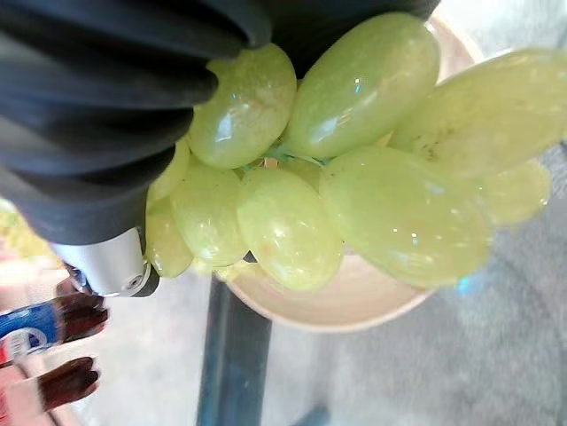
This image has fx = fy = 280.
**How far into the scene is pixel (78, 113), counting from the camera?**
It's about 4.5 cm away.

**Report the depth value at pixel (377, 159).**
Roughly 7.7 cm from the viewpoint.

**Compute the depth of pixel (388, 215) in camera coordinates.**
It's about 7.4 cm away.

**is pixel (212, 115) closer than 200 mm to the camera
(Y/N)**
Y

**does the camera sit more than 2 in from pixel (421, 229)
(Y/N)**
Y

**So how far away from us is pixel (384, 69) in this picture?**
The depth is 6.9 cm.

